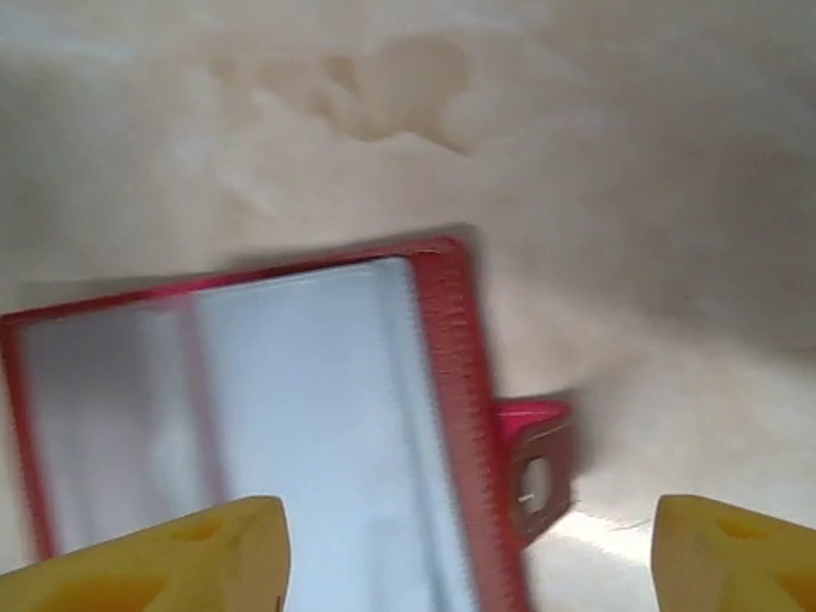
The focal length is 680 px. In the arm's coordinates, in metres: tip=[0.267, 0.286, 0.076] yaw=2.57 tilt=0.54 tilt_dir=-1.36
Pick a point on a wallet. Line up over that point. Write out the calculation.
Wallet: at (321, 385)
Spot straight below the gripper: (582, 406)
Error right in the image ≈ -0.065 m
Error up in the image ≈ 0.001 m
Image right, in the arm's axes = (cos(yaw), sin(yaw)) = (cos(2.57), sin(2.57)) = (-0.841, 0.541)
Image up, in the arm's axes = (-sin(yaw), cos(yaw)) = (-0.541, -0.841)
Move = error right × image right + error up × image up = -0.065 × (-0.841, 0.541) + 0.001 × (-0.541, -0.841) = (0.054, -0.036) m
New position = tip + move = (0.267, 0.286) + (0.054, -0.036) = (0.321, 0.250) m
Distance to move = √(0.054² + (-0.036)²) = 0.065 m
Already lined up (within 0.02 m)? 0.065 ≥ 0.02, so no
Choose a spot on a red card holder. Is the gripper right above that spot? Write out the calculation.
Red card holder: at (509, 447)
Spot straight below the gripper: (582, 406)
Error right in the image ≈ -0.016 m
Error up in the image ≈ -0.010 m
Image right, in the arm's axes = (cos(yaw), sin(yaw)) = (cos(2.57), sin(2.57)) = (-0.841, 0.541)
Image up, in the arm's axes = (-sin(yaw), cos(yaw)) = (-0.541, -0.841)
Move = error right × image right + error up × image up = -0.016 × (-0.841, 0.541) + (-0.010) × (-0.541, -0.841) = (0.019, 0.000) m
New position = tip + move = (0.267, 0.286) + (0.019, 0.000) = (0.286, 0.286) m
Distance to move = √(0.019² + 0.000²) = 0.019 m
Lined up (within 0.02 m)? 0.019 < 0.02, so yes
